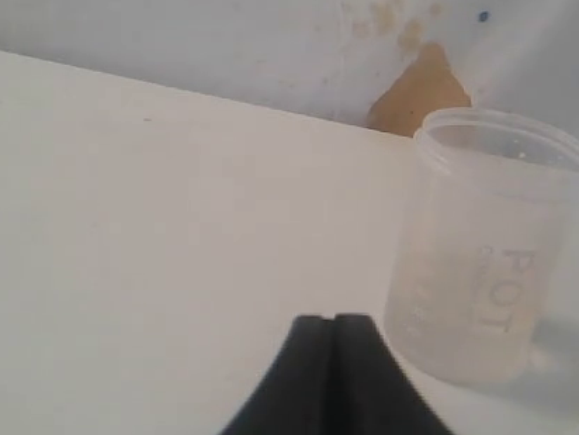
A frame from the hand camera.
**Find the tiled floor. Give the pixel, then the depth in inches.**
no tiled floor in view

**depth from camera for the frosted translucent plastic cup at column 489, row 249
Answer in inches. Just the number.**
14.6

